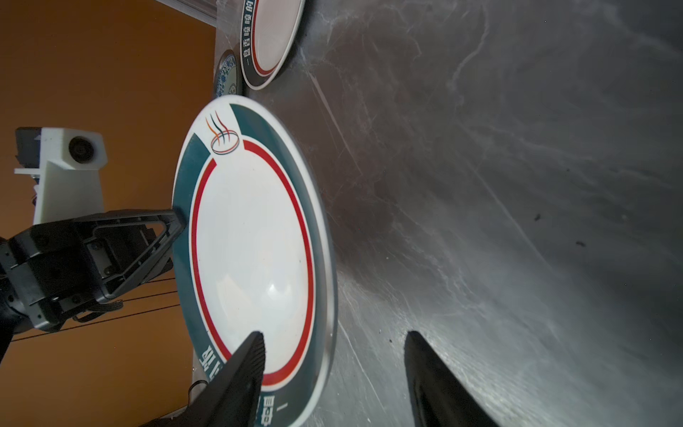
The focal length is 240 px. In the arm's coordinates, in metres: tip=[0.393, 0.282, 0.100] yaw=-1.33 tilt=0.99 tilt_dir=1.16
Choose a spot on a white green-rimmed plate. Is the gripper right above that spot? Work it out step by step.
White green-rimmed plate: pixel (252, 248)
Going straight down, the gripper lands at: (330, 343)
Error right in the picture ≈ -0.078 m
Error up in the picture ≈ 0.029 m
Picture right, in the arm's axes = (cos(yaw), sin(yaw)) = (cos(-1.33), sin(-1.33)) = (0.238, -0.971)
Picture up, in the arm's axes = (-sin(yaw), cos(yaw)) = (0.971, 0.238)
Move = error right · picture right + error up · picture up = -0.078 · (0.238, -0.971) + 0.029 · (0.971, 0.238) = (0.010, 0.083) m
New position = tip + move = (0.393, 0.282) + (0.010, 0.083) = (0.403, 0.365) m
Distance to move = √(0.010² + 0.083²) = 0.084 m
Lined up (within 0.02 m)? 0.084 ≥ 0.02, so no
